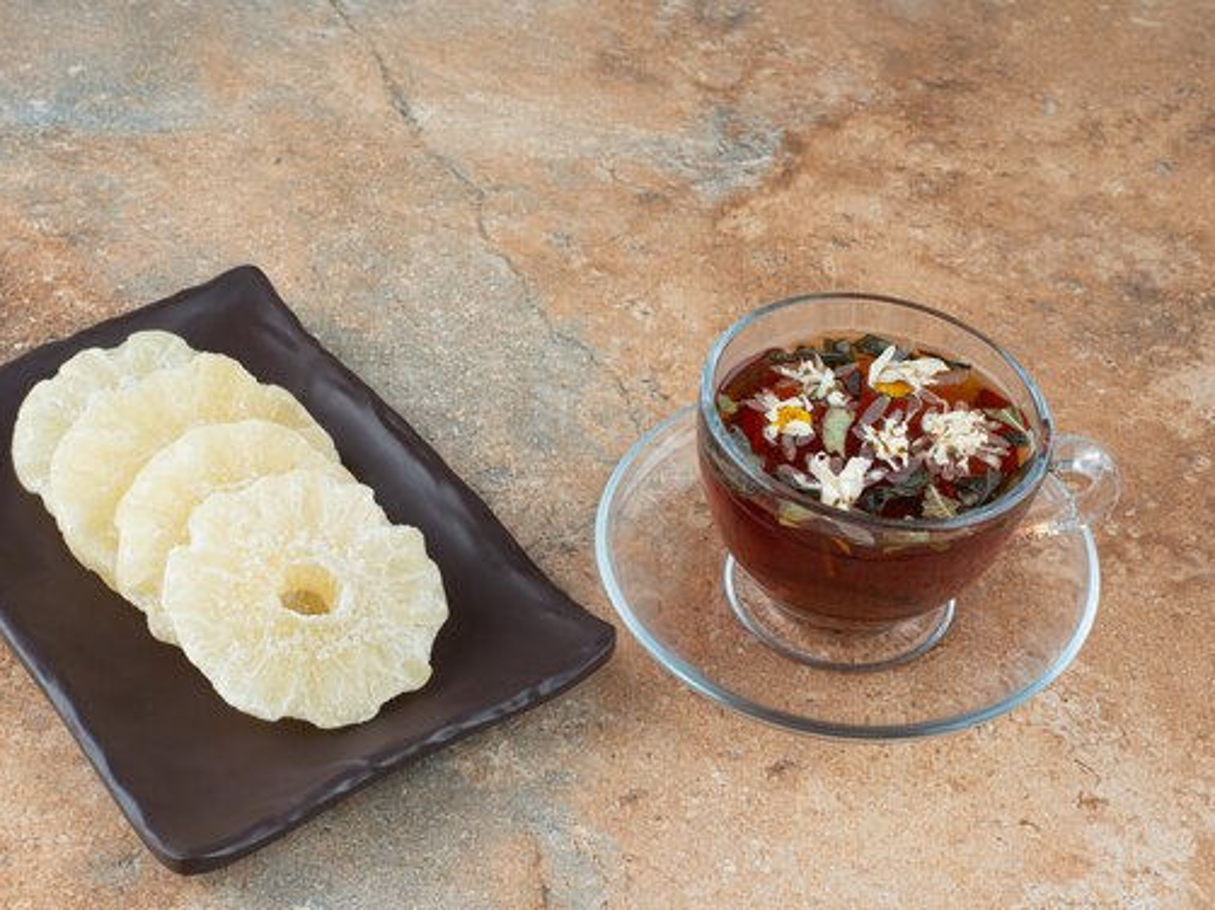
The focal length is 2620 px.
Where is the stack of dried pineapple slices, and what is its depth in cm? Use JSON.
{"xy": [231, 531], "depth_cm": 68.8}
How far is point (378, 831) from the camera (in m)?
0.689
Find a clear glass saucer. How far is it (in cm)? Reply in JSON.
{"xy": [809, 698], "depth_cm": 70.8}
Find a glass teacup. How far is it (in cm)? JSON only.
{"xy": [853, 550], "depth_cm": 67.4}
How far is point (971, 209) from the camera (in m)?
0.907
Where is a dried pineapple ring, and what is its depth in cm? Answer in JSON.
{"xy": [146, 434], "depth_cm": 73.1}
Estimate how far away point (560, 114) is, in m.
0.949
